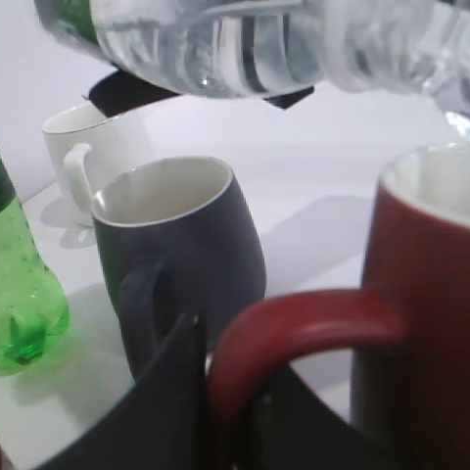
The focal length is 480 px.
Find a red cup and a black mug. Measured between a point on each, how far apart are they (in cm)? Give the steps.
Red cup: pixel (429, 323), depth ≈ 8.1 cm
Black mug: pixel (179, 245), depth ≈ 22.4 cm
Gap across the image ≈ 5.0 cm
Depth gap = 22.4 − 8.1 = 14.3 cm
Total distance = √(gap across the image² + depth gap²) = √(5.0² + 14.3²) = 15.1 cm
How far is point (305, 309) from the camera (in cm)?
8.5
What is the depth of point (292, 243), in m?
0.333
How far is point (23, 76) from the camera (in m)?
0.500
